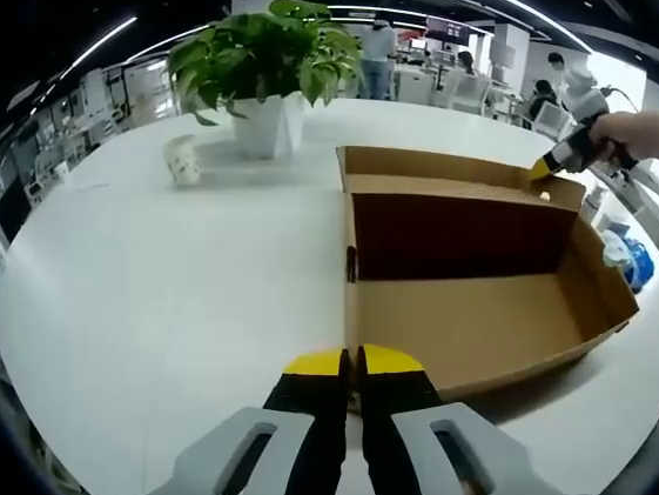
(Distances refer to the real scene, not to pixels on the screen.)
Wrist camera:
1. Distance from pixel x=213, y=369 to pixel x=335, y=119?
roughly 66.0 centimeters
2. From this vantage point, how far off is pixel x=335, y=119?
Roughly 63.5 centimeters from the viewpoint.
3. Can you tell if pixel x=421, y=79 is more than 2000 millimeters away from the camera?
yes
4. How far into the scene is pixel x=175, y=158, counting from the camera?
The camera is 35.7 centimeters from pixel x=175, y=158.
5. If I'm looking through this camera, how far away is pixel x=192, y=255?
Somewhere near 27.9 centimeters.
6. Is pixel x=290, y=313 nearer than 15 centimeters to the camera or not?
no
